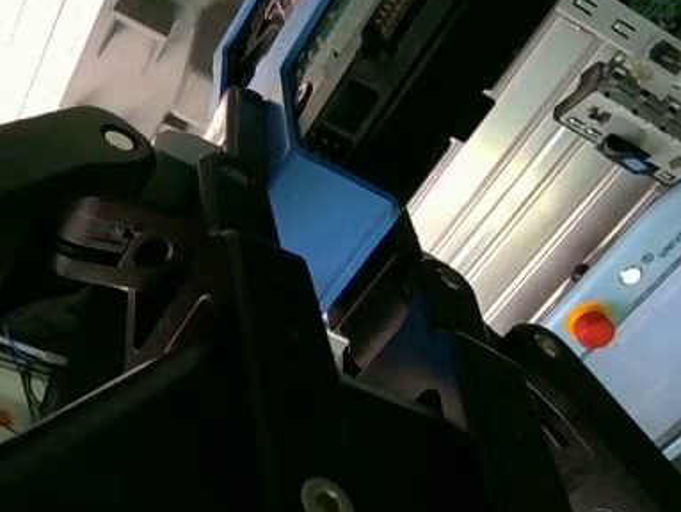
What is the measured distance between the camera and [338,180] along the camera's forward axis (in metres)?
0.13

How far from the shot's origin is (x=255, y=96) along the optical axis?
0.16m

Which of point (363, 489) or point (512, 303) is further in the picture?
point (512, 303)

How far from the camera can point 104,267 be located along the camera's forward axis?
104 mm

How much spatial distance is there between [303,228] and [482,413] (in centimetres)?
5.3

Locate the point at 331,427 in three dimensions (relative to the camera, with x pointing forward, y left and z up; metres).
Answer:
(0.077, 0.001, -0.018)

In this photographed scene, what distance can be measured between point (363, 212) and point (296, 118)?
0.03 meters

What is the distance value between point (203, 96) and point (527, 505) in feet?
1.43

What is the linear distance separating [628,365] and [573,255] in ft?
0.36

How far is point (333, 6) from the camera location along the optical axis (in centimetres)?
15.4

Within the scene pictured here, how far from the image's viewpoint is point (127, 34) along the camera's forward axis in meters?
0.45

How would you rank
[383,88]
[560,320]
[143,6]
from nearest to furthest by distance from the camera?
[383,88], [143,6], [560,320]

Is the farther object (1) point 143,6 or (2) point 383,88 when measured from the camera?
(1) point 143,6

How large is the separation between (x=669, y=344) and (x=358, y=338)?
56.1 centimetres

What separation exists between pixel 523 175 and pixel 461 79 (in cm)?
44.5

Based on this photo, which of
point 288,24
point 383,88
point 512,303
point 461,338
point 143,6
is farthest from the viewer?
point 512,303

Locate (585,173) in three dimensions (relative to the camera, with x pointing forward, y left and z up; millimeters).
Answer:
(564, -187, 65)

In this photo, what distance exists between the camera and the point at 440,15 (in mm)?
125

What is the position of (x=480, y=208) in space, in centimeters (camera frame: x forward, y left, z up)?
(57.2, -11.0, 3.8)

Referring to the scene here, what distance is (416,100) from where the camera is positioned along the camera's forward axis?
0.13 meters

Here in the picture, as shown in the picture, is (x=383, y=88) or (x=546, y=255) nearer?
(x=383, y=88)

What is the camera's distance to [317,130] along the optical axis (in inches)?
5.34

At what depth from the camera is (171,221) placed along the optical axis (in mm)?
106
